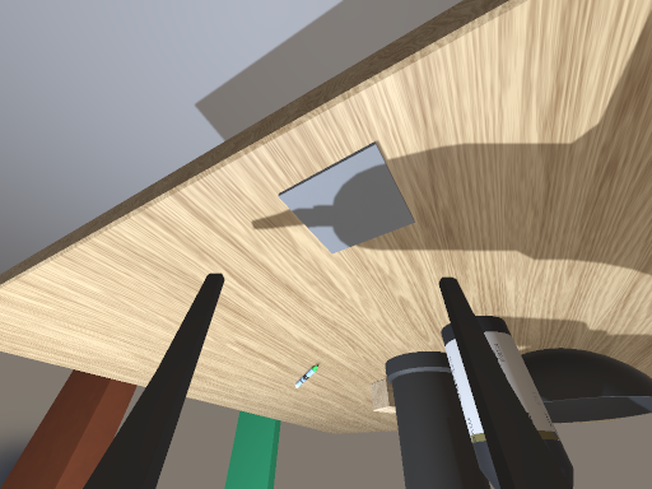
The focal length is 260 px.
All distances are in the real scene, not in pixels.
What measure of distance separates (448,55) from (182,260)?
182 mm

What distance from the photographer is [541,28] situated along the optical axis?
83mm

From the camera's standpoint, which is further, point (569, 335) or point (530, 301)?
point (569, 335)

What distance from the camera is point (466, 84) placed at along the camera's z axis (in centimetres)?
9.5

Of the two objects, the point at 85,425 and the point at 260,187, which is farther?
the point at 85,425

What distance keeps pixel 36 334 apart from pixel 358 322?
0.34 meters

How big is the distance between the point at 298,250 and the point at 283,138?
75mm

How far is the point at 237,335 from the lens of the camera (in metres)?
0.27

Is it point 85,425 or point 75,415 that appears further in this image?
point 75,415

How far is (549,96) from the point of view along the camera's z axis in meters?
0.10

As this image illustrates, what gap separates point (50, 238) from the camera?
5.010 ft

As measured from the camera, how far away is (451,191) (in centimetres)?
13.1

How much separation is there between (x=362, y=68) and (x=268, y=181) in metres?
0.06

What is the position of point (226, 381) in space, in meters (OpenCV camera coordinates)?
(-0.159, 0.217, 0.412)

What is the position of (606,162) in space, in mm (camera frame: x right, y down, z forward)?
(128, -37, 118)

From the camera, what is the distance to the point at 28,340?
0.960 feet

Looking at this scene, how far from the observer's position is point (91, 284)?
202mm
